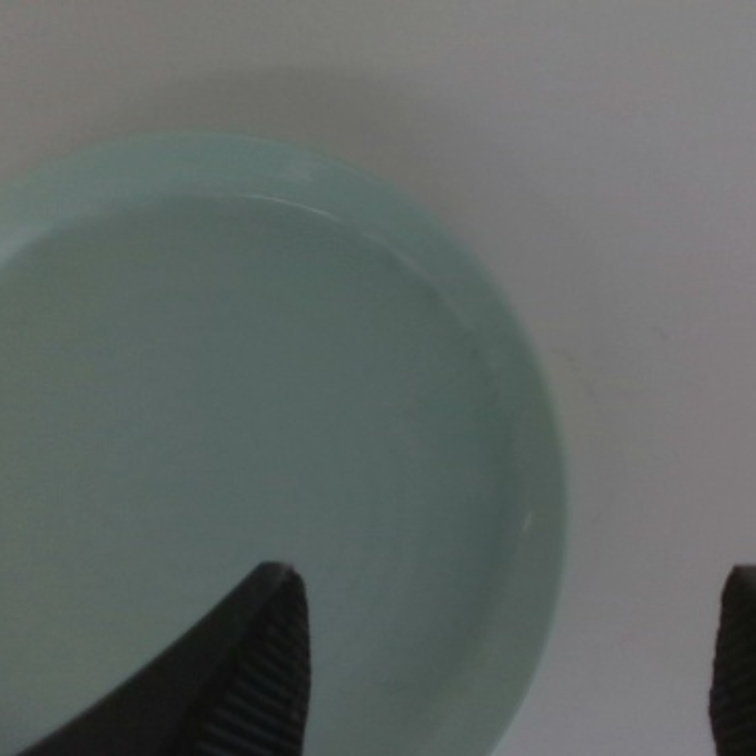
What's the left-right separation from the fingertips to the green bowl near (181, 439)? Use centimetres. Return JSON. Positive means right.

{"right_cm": -8.0}

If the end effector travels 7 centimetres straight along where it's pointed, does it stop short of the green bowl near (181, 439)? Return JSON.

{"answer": true}

